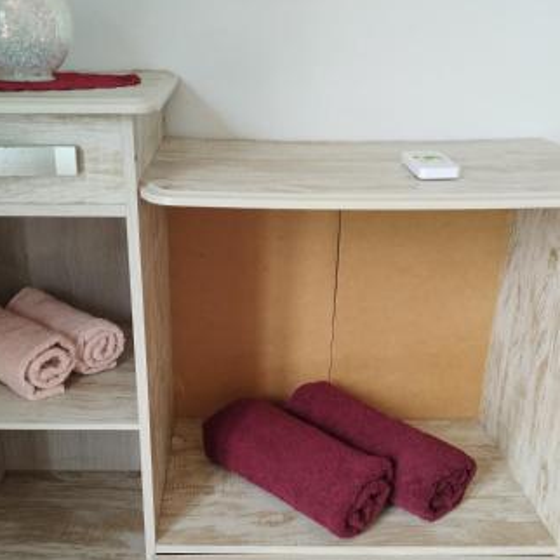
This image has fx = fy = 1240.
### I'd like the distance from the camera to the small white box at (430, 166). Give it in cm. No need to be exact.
Roughly 180 centimetres.

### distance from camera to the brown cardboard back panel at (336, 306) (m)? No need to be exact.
It's about 2.15 metres away.

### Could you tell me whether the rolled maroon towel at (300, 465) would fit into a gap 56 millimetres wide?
Nope

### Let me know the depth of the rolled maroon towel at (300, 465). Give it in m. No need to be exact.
It's roughly 1.98 metres from the lens.

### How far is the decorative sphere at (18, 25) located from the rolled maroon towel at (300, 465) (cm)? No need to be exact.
Around 80 centimetres, point to point.

